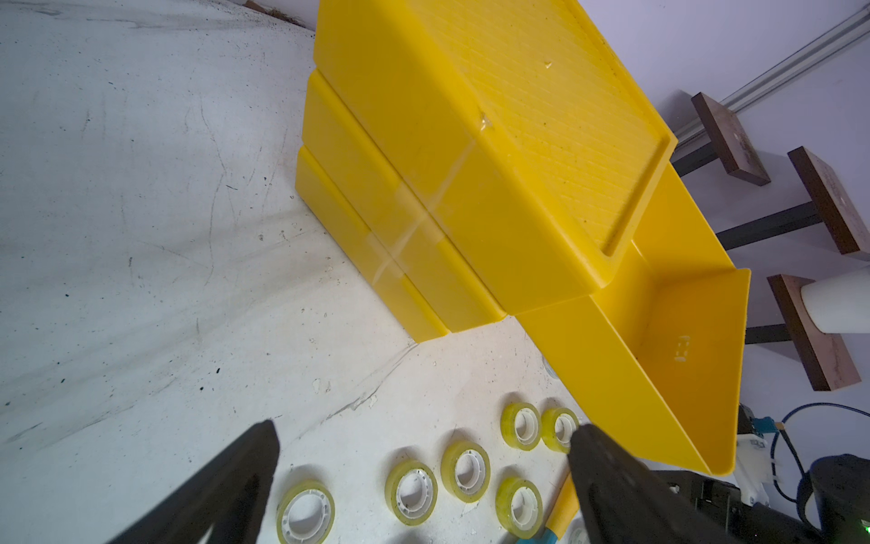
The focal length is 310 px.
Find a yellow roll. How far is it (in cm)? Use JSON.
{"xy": [466, 486], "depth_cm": 30.4}
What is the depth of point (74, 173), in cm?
25.0
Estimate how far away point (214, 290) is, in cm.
26.8
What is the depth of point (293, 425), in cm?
26.4
